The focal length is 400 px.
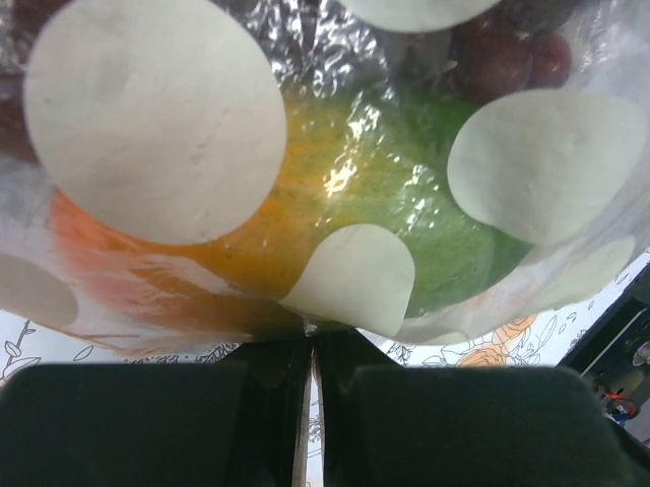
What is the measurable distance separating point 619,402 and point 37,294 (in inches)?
13.48

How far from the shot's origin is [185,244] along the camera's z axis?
6.4cm

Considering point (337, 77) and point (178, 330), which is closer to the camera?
point (337, 77)

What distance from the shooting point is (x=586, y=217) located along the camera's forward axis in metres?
0.073

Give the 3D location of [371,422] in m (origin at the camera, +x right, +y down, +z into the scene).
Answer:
(0.004, 0.014, 0.031)

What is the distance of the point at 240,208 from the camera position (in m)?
0.061

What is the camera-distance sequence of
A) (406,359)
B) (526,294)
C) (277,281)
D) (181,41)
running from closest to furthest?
(181,41) < (277,281) < (526,294) < (406,359)

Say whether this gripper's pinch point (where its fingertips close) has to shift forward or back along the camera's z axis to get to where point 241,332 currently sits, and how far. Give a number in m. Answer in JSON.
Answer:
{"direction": "back", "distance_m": 0.066}

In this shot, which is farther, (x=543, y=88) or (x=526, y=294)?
(x=526, y=294)

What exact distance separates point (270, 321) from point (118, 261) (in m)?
0.031

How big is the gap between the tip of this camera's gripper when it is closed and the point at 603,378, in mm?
221

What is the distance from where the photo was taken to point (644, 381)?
0.272m

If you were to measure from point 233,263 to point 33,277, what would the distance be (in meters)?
0.036

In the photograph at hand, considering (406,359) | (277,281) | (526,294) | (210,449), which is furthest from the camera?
(406,359)

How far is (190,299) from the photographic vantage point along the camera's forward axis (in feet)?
0.239

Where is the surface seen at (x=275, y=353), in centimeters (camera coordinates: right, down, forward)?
(-0.9, 2.2, 8.4)

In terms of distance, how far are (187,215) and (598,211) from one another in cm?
7.3

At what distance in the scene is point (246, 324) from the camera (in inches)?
3.17

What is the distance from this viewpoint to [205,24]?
4.9 centimetres

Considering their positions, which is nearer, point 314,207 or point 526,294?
point 314,207

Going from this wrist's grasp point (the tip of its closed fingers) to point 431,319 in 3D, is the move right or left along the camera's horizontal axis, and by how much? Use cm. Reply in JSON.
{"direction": "right", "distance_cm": 2.6}

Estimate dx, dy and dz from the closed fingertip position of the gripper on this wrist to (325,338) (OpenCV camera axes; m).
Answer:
(0.003, 0.003, -0.056)

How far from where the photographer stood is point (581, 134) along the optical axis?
0.208 feet

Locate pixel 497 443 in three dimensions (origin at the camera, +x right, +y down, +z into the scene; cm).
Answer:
(1.4, 1.5, 3.0)

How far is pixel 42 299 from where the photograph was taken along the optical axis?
2.93 inches

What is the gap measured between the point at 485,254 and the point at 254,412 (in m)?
0.056
